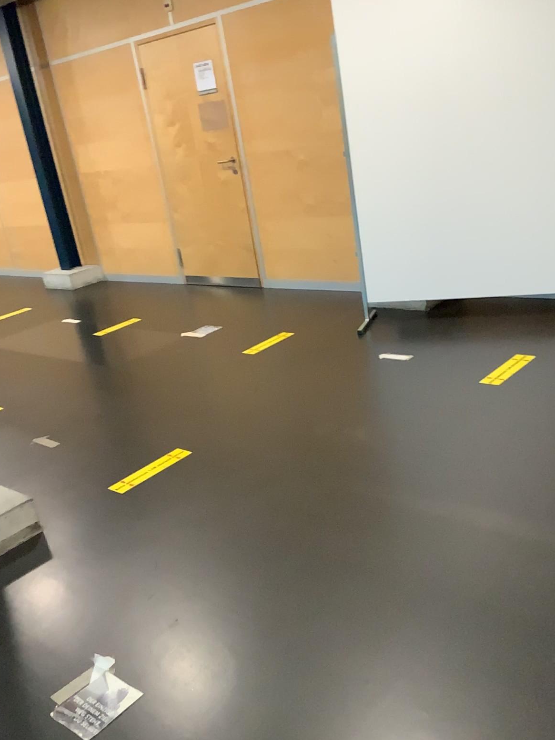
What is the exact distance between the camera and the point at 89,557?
2691 millimetres

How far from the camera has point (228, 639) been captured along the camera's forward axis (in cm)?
215

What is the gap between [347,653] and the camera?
79.3 inches

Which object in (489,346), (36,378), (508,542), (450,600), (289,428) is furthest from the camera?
(36,378)

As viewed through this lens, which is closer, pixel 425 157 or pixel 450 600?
pixel 450 600

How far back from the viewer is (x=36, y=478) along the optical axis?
11.1 feet

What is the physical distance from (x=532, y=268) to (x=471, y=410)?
4.48 ft

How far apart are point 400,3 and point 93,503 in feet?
9.88

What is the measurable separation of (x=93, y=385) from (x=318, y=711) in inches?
118

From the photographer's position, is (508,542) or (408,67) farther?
(408,67)

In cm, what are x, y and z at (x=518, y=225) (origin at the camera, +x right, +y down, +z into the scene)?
(135, -81, 425)

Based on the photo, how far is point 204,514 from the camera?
286 centimetres

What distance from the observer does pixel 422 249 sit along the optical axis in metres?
4.52

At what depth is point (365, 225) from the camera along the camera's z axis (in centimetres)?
457

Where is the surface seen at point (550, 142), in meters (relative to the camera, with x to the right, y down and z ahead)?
(1.45, -1.20, 4.02)

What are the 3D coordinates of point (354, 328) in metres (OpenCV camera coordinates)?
(0.49, -0.26, 4.80)

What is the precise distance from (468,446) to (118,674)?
1619 mm

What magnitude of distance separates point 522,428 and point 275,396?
1.28m

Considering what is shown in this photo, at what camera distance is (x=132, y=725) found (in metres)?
1.89

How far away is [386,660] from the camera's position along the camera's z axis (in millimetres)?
1961

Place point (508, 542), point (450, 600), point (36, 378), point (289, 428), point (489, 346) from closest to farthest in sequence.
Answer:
point (450, 600) < point (508, 542) < point (289, 428) < point (489, 346) < point (36, 378)

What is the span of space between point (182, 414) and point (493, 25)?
2.57 meters

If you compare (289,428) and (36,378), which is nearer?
(289,428)
